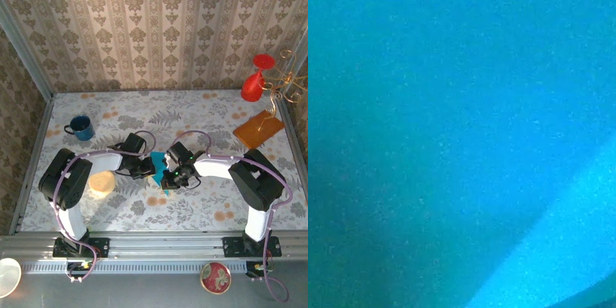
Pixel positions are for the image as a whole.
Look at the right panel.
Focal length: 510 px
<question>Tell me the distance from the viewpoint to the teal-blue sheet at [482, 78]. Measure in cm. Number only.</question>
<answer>8.3</answer>
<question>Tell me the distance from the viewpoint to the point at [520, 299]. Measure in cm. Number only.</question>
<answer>10.6</answer>
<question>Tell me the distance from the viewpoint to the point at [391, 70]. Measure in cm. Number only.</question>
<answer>7.1</answer>
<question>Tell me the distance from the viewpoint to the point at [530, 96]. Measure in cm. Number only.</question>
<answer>9.1</answer>
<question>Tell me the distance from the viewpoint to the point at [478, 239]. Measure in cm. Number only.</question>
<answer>9.3</answer>
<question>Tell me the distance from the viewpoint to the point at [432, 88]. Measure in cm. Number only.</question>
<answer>7.7</answer>
